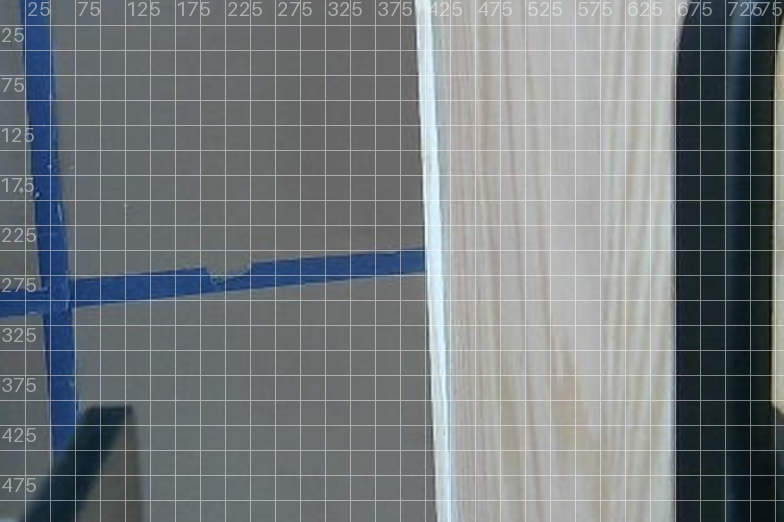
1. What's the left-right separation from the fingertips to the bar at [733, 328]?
3.8 cm right
